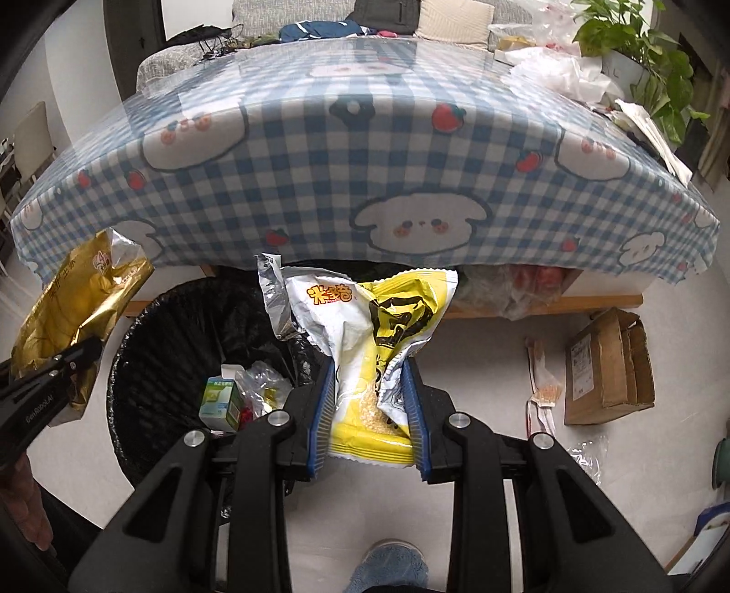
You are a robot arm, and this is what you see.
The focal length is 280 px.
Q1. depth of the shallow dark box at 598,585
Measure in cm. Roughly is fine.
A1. Not in this picture

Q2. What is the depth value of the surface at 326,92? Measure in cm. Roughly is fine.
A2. 15 centimeters

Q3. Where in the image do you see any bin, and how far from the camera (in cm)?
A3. 151,342, 29 centimeters

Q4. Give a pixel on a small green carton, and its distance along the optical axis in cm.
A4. 221,403, 35 centimeters

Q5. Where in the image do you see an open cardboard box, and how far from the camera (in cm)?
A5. 609,365, 37 centimeters

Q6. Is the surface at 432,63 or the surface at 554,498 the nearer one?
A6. The surface at 554,498

